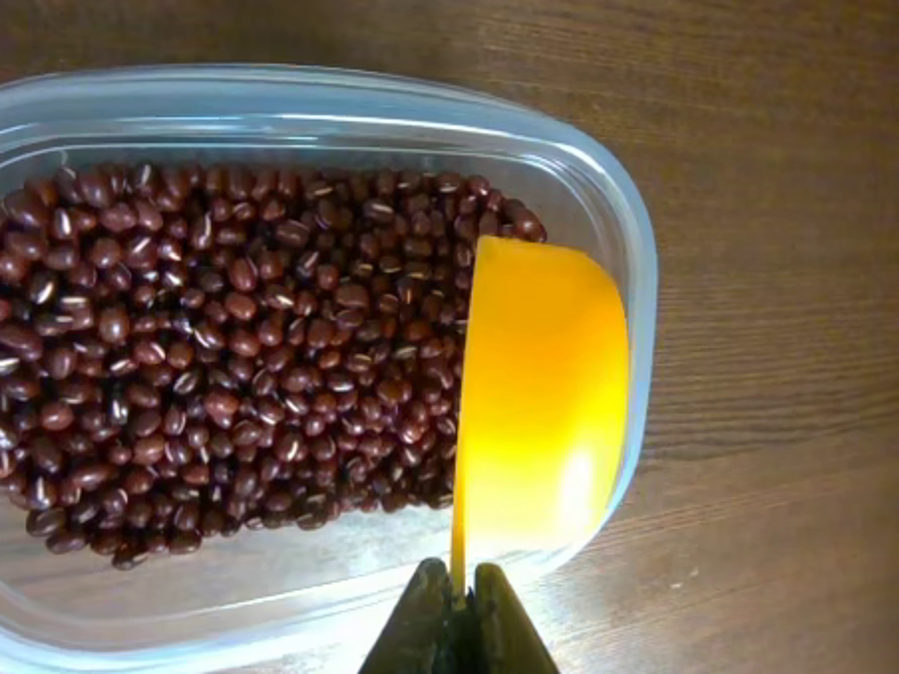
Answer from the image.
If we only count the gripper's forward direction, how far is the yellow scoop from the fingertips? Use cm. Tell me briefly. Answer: Looks like 2.2 cm.
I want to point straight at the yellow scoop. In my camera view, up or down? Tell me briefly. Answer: Up from the camera's view.
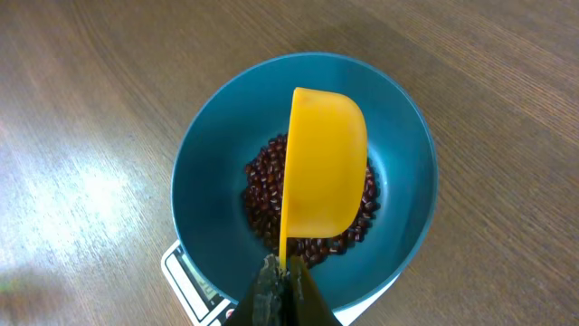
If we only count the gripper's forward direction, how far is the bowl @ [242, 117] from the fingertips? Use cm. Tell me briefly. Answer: Looks like 16.1 cm.
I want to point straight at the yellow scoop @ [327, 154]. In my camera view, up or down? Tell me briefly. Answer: Up from the camera's view.
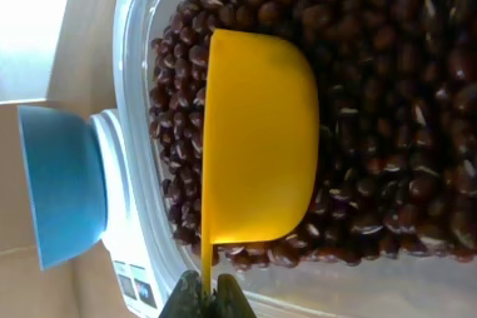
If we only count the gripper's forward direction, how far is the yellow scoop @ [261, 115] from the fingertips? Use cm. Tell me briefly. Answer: Looks like 2.3 cm.
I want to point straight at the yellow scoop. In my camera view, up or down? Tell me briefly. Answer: Up from the camera's view.
